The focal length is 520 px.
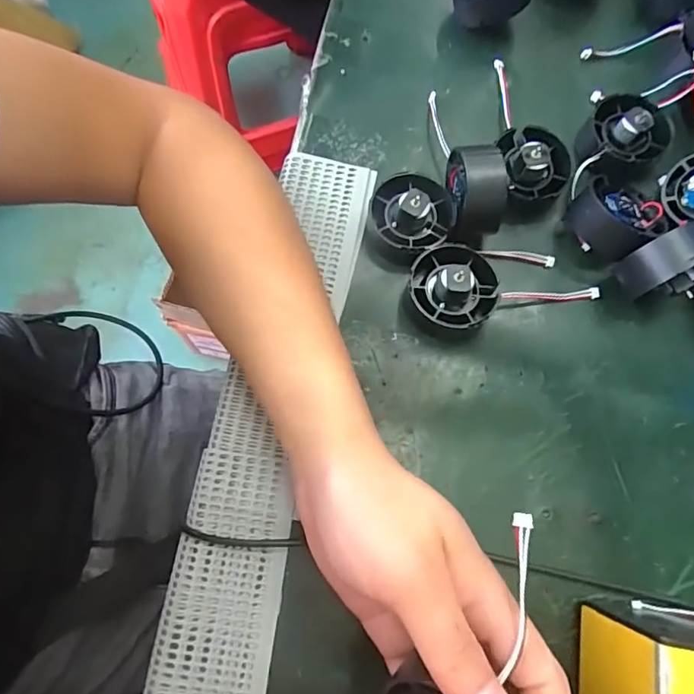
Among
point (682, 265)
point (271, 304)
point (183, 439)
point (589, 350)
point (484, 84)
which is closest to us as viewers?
point (271, 304)

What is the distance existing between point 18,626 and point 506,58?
1.760ft

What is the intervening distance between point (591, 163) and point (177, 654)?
38.4 centimetres

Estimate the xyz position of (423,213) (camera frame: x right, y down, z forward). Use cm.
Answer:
(4.6, -8.0, 31.1)

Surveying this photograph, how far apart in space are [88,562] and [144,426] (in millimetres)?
113

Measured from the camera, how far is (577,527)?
0.295m

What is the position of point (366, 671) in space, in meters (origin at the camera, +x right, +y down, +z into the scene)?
(0.010, 0.165, 0.276)

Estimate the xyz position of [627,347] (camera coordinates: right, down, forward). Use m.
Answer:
(0.174, 0.000, 0.328)

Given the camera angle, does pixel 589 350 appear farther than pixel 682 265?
Yes

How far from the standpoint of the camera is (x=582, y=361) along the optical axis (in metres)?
0.322

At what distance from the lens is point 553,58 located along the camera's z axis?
38.9 centimetres

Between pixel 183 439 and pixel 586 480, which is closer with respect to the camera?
pixel 586 480

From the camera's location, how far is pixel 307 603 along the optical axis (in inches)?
11.10

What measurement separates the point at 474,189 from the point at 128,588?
15.00 inches

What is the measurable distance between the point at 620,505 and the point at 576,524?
2.8 cm

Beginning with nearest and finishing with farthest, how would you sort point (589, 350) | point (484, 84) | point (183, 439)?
1. point (589, 350)
2. point (484, 84)
3. point (183, 439)

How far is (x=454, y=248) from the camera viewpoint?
315 mm

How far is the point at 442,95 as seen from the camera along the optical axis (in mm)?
364

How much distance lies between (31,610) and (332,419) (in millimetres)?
315

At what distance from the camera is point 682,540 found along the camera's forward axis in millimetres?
296

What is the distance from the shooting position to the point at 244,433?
30.0cm

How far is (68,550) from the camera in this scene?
396 mm

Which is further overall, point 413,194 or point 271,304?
point 413,194
